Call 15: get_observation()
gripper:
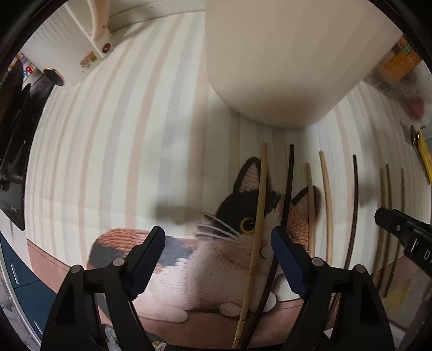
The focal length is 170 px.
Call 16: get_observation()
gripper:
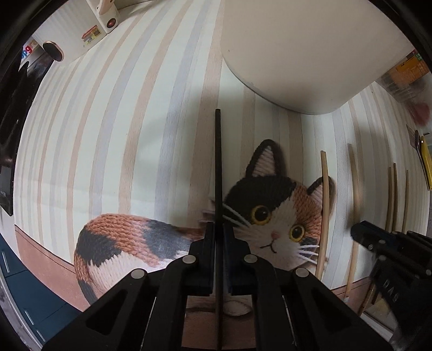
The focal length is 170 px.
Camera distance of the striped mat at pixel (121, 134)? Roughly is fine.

roughly 123 mm

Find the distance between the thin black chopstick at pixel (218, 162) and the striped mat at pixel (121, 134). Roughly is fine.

roughly 87 mm

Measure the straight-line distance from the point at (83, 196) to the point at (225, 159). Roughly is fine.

roughly 133 mm

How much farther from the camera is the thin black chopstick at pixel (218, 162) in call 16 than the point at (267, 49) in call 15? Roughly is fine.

53 mm

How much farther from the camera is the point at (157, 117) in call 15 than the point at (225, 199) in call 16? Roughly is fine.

36 mm

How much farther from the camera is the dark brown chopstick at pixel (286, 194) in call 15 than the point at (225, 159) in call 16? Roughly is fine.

21 mm

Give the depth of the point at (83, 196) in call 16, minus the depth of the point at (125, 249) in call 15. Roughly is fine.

-20 mm

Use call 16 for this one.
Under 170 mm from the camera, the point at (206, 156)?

yes

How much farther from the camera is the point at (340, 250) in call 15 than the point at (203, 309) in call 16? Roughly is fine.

24 mm

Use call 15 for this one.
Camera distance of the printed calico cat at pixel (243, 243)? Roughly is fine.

roughly 137 mm

